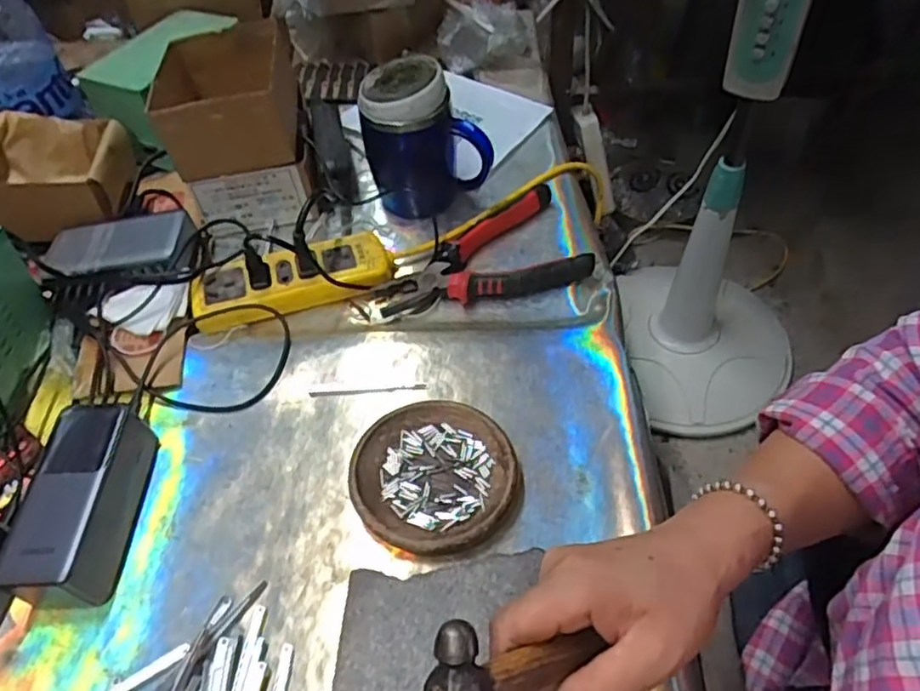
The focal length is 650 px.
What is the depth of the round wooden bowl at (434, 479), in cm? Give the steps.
Opposite edges: (347, 479), (522, 479)
Physical size across the view: about 12.5 cm
Size in the image = 522 - 347 = 175 px
Distance = focal length * physical size / size in the image = 650 * 12.5 / 175 = 46.4 cm
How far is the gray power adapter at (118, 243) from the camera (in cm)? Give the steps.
Opposite edges: (43, 257), (193, 233)
Physical size across the view: about 14.4 cm
Size in the image = sqrt((193 - 43)^2 + (257 - 233)^2) = 152 px
Distance = focal length * physical size / size in the image = 650 * 14.4 / 152 = 61.6 cm
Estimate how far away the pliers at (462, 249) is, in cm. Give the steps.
Opposite edges: (378, 309), (548, 206)
Physical size across the view: about 18.6 cm
Size in the image = sqrt((548 - 378)^2 + (309 - 206)^2) = 199 px
Distance = focal length * physical size / size in the image = 650 * 18.6 / 199 = 60.8 cm
